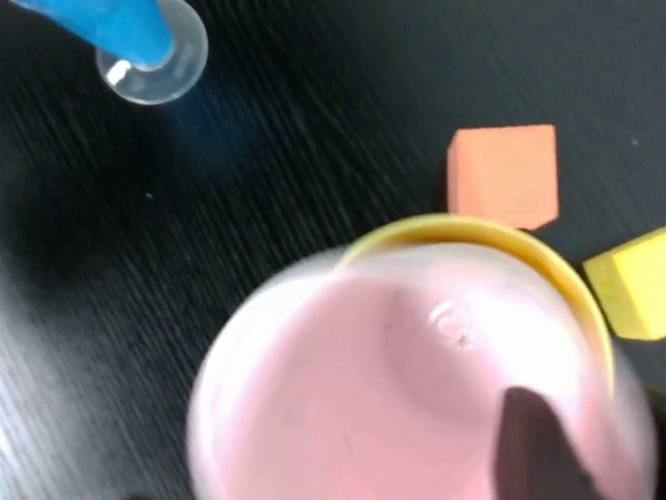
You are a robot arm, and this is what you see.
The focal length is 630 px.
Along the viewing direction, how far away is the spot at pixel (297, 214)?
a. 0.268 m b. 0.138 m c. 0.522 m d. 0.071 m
a

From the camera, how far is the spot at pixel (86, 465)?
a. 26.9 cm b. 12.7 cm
a

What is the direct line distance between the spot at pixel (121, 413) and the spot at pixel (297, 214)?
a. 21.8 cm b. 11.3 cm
b

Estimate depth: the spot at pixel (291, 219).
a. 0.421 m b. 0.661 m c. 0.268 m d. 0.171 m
c

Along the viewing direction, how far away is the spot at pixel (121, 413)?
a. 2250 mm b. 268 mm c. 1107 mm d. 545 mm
b

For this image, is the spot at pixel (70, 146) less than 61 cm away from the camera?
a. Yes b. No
a

